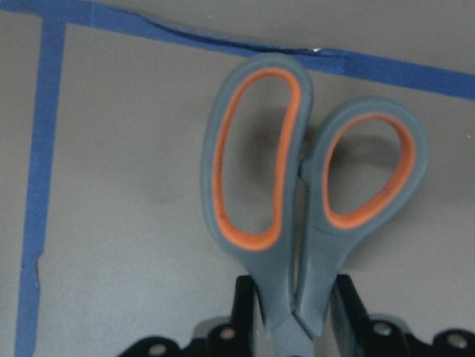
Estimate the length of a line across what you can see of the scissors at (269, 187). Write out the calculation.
Actual size ≈ 7.2 cm
Opposite edges: (204, 147), (358, 242)
Size in the image = √((358 − 204)² + (242 − 147)²) = 181 px
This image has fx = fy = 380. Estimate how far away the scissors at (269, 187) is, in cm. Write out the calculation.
Distance = focal length × actual size / size in the image = 380 × 7.2 / 181 = 15.1 cm
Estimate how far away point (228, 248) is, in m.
0.150
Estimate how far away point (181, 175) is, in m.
0.165
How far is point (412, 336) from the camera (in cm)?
11.8
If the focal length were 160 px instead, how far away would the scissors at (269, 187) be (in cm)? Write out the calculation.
Distance = focal length × actual size / size in the image = 160 × 7.2 / 181 = 6.4 cm
